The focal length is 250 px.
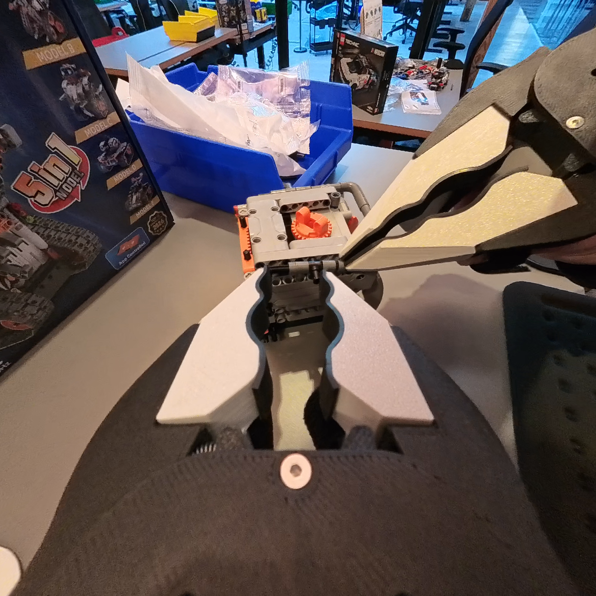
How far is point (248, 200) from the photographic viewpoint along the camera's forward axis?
18.9 centimetres

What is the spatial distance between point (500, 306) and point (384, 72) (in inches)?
57.30

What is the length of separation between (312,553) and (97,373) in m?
0.26

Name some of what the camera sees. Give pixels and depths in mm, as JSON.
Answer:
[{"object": "black perforated mat", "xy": [554, 371], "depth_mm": 201}, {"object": "blue bin", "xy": [225, 167], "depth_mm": 278}, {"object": "table", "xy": [129, 306], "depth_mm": 265}, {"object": "brick-built gearbox module", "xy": [295, 225], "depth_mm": 178}, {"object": "thin black axle", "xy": [309, 266], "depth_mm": 150}]

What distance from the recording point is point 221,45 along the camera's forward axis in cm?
212.4

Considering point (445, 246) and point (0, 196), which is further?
point (0, 196)

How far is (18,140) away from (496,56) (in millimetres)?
5225

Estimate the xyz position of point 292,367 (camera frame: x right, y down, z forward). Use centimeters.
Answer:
(-0.5, 6.3, 22.6)

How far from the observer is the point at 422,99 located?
143.0 centimetres

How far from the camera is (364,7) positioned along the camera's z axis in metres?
1.35

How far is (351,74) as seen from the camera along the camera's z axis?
1.35 metres

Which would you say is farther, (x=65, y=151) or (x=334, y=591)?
(x=65, y=151)

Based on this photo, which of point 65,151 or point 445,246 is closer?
point 445,246

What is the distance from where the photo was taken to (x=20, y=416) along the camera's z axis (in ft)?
0.68

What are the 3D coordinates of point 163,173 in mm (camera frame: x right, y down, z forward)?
(-185, -171, 344)

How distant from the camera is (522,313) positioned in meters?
0.24

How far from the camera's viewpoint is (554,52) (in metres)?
0.11

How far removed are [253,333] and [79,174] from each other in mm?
248
